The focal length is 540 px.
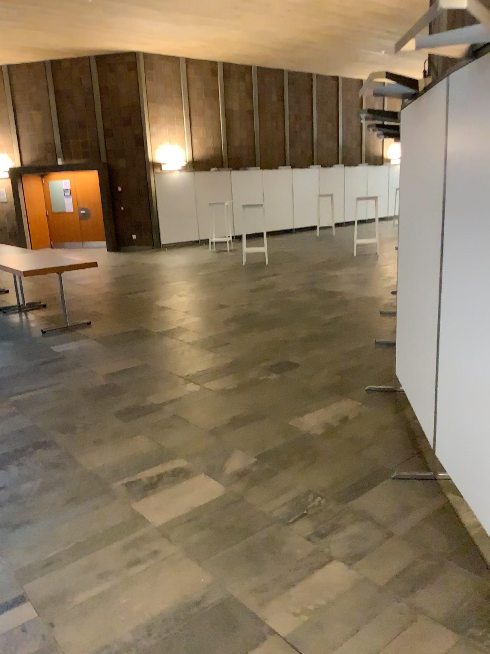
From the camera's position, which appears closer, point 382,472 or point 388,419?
point 382,472

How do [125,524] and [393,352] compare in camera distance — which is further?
[393,352]

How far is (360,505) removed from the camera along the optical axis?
8.50 feet

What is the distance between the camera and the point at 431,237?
2.98m

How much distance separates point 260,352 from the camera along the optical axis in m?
4.85

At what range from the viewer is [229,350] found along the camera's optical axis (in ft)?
16.3

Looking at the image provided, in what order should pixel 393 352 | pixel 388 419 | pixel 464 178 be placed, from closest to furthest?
pixel 464 178 → pixel 388 419 → pixel 393 352

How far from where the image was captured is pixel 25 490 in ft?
9.39

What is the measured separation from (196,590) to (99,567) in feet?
1.45

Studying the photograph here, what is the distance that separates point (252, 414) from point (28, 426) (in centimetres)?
153

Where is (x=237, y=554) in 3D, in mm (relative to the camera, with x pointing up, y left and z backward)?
(-996, 28, -2303)

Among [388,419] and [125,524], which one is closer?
[125,524]

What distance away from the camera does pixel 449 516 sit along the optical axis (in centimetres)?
248

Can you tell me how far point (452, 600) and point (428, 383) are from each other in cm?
119

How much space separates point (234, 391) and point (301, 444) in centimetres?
96

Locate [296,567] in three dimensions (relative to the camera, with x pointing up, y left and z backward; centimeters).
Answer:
(-101, -21, -221)

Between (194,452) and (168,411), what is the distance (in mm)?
648

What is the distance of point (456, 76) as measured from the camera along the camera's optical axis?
2.17 metres

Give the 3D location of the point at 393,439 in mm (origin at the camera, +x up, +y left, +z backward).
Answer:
(-718, -896, -3256)

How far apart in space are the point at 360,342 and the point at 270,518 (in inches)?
105

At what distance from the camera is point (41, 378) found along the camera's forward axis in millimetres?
4648

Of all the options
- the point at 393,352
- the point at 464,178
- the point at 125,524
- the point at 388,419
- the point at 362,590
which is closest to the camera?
the point at 362,590

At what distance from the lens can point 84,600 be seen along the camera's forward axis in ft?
6.82
